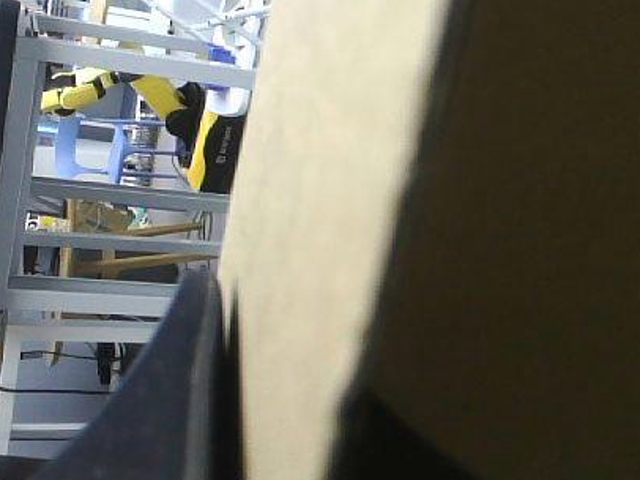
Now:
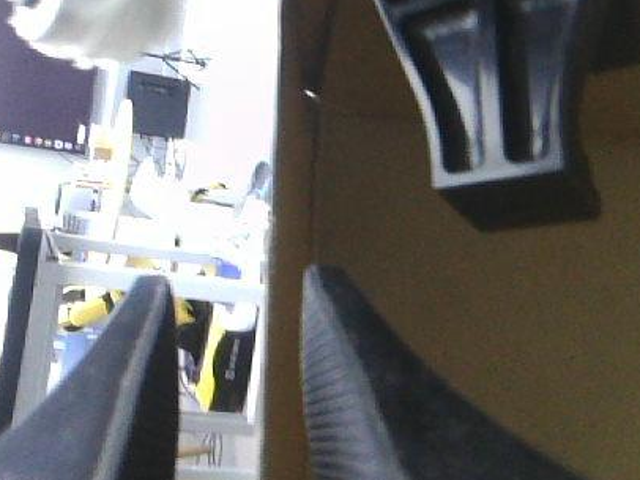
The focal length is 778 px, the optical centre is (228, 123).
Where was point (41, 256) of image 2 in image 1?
[20, 31]
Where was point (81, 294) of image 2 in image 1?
[71, 79]
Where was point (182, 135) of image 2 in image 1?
out of view
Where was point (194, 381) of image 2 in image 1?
[186, 165]
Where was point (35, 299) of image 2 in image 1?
[14, 76]
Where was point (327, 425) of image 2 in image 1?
on the gripper
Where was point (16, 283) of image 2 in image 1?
out of view
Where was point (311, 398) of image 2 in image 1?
on the gripper
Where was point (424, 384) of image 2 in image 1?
on the gripper
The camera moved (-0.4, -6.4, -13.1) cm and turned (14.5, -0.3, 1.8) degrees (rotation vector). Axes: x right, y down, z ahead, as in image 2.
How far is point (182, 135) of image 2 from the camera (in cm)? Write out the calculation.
Match in image 1: out of view, so can't triangulate
Depth by eye ≈ 606.9 cm
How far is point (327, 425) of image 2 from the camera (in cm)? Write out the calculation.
Match in image 1: it moves with the camera, so can't triangulate
Depth by eye ≈ 9.8 cm
